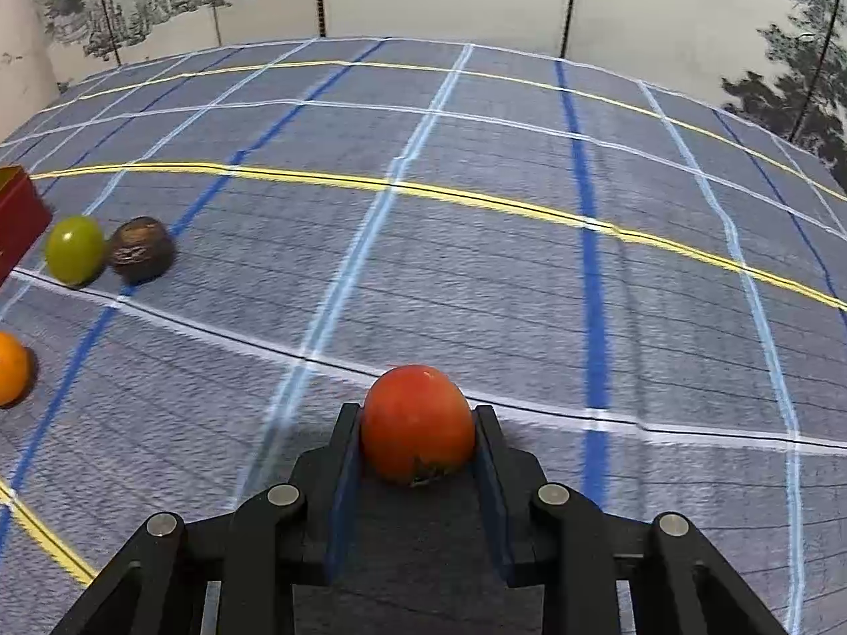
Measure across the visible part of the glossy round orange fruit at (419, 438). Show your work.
Physical span ≈ 3.2 cm
Edge pixels: (391, 369), (436, 478)
Span in pixels = √((436 - 391)² + (478 - 369)²) = 118 px
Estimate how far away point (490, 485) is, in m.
0.085
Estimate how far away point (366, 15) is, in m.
0.669
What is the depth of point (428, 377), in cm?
10.9
